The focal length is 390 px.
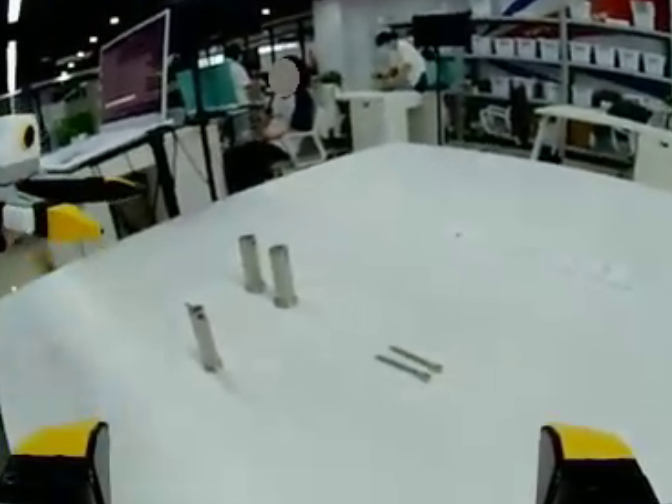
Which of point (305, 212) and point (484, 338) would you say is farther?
point (305, 212)

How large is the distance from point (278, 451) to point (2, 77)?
583.7 centimetres

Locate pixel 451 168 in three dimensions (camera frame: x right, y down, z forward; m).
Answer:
(0.281, -0.200, 0.892)

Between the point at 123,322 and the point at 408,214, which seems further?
the point at 408,214

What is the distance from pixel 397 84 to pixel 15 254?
4.588 meters

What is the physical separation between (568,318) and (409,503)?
0.853ft

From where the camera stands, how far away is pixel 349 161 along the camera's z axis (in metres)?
1.008

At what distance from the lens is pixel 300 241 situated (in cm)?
56.2

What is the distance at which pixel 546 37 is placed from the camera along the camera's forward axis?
4132mm

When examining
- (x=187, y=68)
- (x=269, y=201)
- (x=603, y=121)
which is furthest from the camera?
(x=603, y=121)

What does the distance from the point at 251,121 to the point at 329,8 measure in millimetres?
4082

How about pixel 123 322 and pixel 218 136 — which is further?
pixel 218 136

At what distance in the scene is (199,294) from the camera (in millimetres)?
442

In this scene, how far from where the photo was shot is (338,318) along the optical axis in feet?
1.264

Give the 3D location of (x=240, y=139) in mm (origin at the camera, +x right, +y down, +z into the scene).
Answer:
(-679, -811, 2642)

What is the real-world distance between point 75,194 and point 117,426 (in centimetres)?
24.0

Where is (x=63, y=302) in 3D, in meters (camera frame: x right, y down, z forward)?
(-0.378, 0.069, 0.439)

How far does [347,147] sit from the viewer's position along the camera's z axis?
3.862 m

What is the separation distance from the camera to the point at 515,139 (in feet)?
13.427

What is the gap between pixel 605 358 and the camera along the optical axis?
28.5 cm

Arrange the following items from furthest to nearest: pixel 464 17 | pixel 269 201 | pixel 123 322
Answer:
1. pixel 464 17
2. pixel 269 201
3. pixel 123 322

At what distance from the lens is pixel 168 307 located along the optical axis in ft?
1.371

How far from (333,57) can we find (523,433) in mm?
6330
